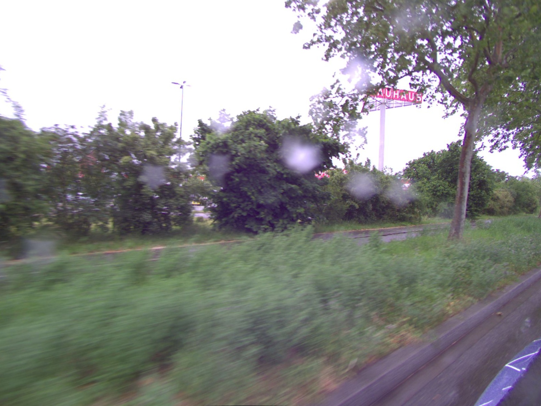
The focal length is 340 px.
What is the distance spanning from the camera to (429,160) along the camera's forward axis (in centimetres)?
3180

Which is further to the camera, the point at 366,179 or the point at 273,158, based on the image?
the point at 366,179

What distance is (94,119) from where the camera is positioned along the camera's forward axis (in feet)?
31.6

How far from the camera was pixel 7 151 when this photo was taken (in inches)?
260

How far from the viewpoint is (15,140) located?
6.86 meters

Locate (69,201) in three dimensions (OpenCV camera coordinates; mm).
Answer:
(-6470, -61, 10369)

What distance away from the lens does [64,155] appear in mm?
9583

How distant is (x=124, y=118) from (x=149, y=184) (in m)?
2.12

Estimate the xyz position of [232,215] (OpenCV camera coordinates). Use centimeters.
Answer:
(-144, 44, 1262)

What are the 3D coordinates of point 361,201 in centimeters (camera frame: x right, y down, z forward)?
(505, -6, 1911)

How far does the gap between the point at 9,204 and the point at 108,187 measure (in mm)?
4459

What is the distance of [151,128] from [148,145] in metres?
0.87

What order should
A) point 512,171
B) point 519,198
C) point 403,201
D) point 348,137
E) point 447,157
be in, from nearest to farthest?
point 348,137 < point 403,201 < point 447,157 < point 519,198 < point 512,171

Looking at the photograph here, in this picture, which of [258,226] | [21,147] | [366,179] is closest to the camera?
[21,147]

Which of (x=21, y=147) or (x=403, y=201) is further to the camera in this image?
(x=403, y=201)

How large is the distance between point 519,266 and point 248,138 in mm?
9059

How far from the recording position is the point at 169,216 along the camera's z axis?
11.6 metres

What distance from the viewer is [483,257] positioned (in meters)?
6.33

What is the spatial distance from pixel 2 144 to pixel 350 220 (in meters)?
16.4

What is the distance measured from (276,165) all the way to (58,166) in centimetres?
747

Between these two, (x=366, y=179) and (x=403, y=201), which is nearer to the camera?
(x=366, y=179)

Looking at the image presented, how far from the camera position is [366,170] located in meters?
19.7

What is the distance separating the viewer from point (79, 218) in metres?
9.30
